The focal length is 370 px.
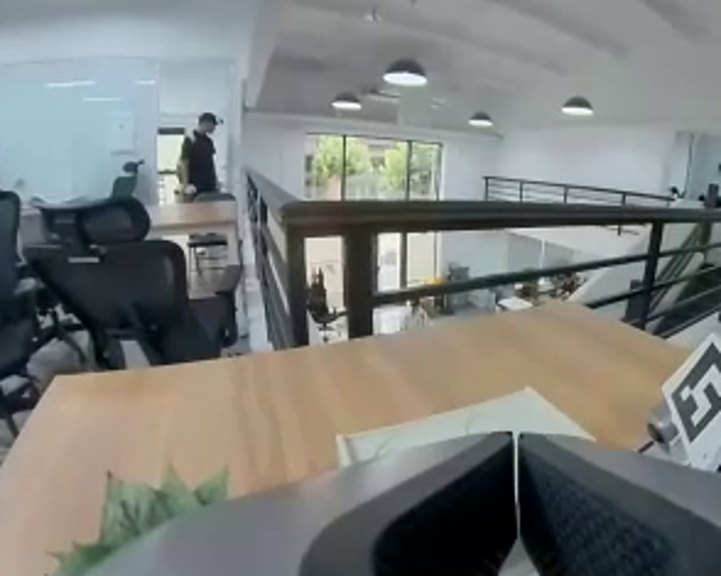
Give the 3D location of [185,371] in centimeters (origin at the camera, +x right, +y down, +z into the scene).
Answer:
(-32.7, 15.1, 71.6)

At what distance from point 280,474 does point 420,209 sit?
0.672 m

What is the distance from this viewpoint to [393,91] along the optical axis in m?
6.140

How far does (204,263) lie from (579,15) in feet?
18.542

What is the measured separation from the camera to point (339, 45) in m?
5.786

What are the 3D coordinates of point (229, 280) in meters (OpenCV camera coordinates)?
(-0.557, -0.027, 1.670)

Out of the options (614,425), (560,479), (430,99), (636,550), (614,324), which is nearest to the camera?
(636,550)

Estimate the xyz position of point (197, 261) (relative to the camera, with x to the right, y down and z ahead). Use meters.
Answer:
(-1.637, -0.247, 3.906)

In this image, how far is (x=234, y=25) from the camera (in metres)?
4.182

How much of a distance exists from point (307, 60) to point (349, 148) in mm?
1835

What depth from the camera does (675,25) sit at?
9.847 ft

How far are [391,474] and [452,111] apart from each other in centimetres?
692.6

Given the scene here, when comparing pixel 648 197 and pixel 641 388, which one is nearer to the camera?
pixel 641 388

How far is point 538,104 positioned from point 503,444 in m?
6.978

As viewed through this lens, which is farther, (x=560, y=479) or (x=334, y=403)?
(x=334, y=403)

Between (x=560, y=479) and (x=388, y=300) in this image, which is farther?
(x=388, y=300)

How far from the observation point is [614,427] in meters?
0.445

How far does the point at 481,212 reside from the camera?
0.972 metres

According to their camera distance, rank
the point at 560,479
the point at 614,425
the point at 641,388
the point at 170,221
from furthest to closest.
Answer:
1. the point at 170,221
2. the point at 641,388
3. the point at 614,425
4. the point at 560,479

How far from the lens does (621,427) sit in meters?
0.442

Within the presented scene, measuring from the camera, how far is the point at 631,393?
0.511m

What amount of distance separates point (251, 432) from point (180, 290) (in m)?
0.837

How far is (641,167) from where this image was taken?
466.7 centimetres
